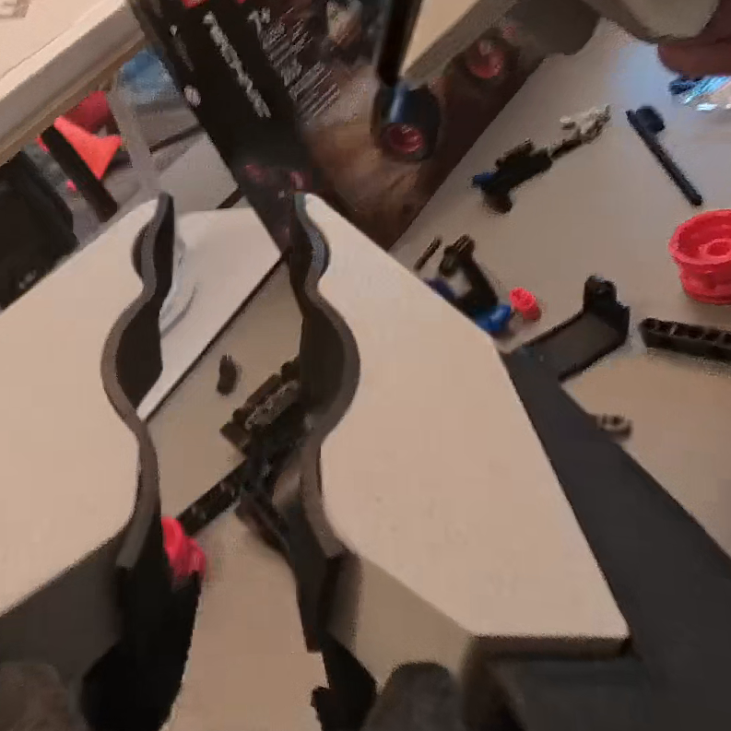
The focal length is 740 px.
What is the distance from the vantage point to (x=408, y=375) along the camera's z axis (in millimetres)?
93

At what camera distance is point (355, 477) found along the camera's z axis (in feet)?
0.262

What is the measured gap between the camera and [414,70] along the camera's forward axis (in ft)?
0.531

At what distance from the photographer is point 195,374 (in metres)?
0.415

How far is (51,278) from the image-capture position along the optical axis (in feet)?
0.332

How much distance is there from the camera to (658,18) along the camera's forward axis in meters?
0.177

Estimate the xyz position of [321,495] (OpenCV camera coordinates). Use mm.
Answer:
(-5, 13, 78)

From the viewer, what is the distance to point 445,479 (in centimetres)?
8.2

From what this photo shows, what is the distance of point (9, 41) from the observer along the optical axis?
0.365 meters

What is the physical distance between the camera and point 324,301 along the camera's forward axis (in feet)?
0.340
